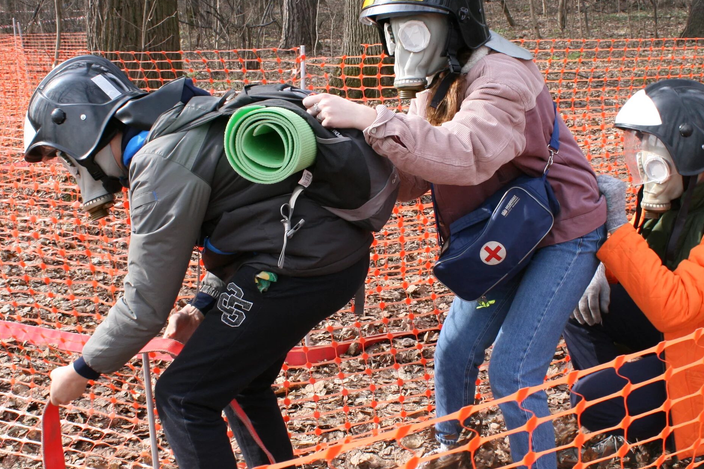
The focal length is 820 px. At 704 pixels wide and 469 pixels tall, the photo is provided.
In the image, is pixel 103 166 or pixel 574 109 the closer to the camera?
pixel 103 166

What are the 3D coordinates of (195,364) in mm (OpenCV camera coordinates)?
(-455, 379, 2403)

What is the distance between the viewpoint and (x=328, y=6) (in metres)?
20.6

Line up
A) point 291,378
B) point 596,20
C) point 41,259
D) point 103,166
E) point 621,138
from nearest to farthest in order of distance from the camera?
point 103,166 → point 291,378 → point 41,259 → point 621,138 → point 596,20

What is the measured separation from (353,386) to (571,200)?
1857 millimetres

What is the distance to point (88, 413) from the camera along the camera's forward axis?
3953 millimetres

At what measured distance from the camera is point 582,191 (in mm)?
2778

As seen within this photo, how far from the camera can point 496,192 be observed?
270cm

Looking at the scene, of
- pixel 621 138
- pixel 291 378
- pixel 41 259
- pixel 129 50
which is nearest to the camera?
pixel 291 378

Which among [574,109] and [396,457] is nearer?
[396,457]

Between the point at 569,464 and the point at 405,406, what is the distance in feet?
2.90

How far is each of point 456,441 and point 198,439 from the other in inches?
48.0

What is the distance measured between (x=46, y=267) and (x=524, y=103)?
4.35 metres

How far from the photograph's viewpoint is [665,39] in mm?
12333

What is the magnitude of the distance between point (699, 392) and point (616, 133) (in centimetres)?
616

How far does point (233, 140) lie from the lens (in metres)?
2.24

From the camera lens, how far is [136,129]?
2473 mm

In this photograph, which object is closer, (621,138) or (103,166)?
(103,166)

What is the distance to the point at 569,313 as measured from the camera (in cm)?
283

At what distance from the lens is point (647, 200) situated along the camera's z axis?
302cm

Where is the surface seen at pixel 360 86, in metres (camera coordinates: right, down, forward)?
(0.07, -1.25, 6.99)

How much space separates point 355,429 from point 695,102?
6.67ft

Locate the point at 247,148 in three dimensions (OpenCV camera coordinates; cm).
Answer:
(-28, -23, 224)
